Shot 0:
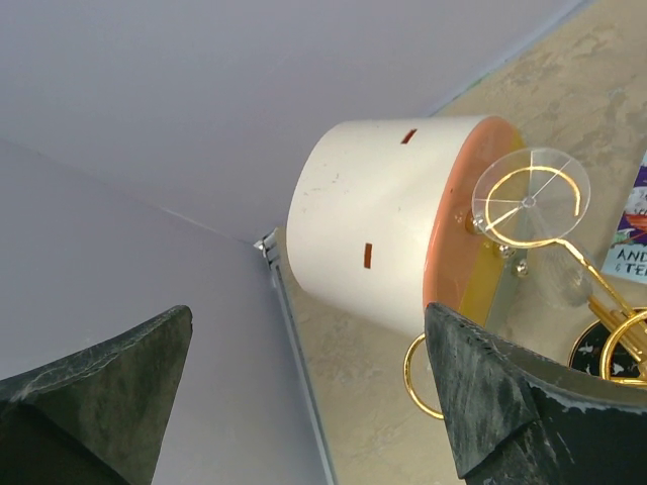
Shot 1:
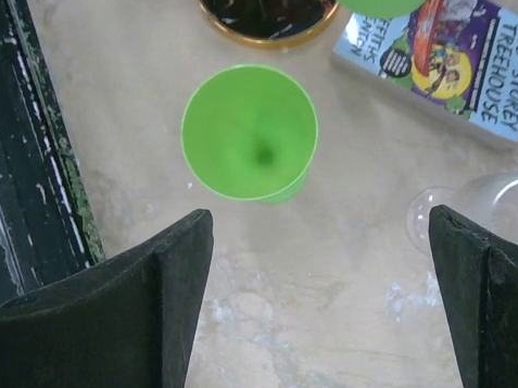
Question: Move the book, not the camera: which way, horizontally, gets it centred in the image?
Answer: Left.

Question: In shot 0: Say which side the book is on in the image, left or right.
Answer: Right.

